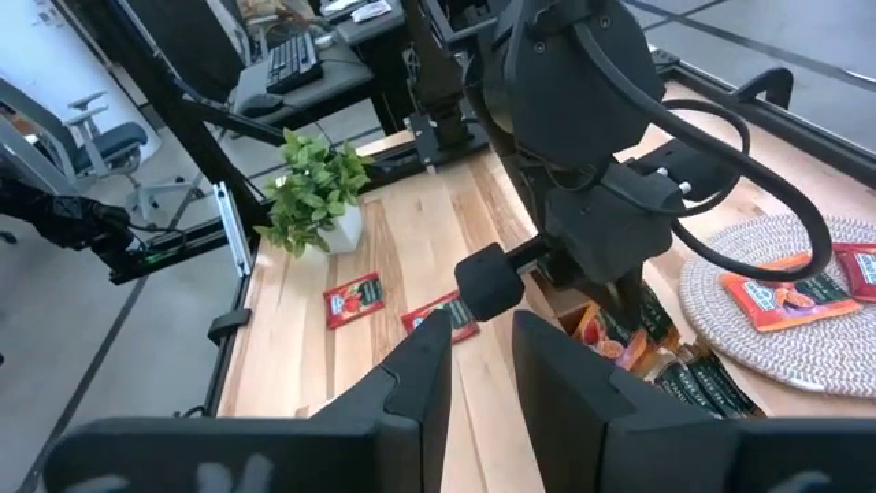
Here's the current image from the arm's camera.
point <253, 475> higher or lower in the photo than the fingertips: lower
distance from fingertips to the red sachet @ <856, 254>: 43.7 cm
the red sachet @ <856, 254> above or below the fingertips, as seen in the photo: above
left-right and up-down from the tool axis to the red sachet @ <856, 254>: right 34.4 cm, down 8.0 cm
